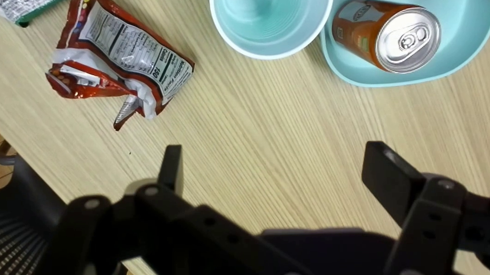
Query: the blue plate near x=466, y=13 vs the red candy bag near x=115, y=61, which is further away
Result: the blue plate
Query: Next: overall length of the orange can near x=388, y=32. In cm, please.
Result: 10.3 centimetres
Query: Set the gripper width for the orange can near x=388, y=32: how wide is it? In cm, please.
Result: 5.6 centimetres
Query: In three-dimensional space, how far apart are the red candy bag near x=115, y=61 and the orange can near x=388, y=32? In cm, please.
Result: 23.8 centimetres
